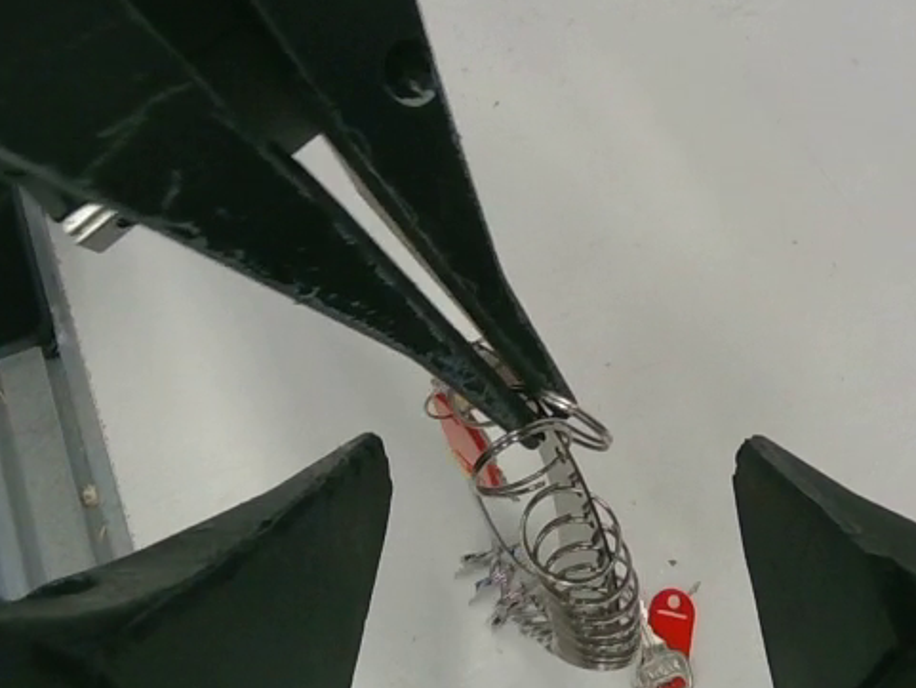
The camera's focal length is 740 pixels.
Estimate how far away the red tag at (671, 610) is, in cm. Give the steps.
True size ≈ 2.6 cm
Endpoints: (667, 644), (674, 590)
Size in pixels = √((674 - 667)² + (644 - 590)²) = 54 px
Depth = focal length · true size / size in pixels = 740 · 2.6 / 54 = 35.6 cm
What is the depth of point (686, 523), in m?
0.38
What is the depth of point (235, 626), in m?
0.08
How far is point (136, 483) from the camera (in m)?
0.36
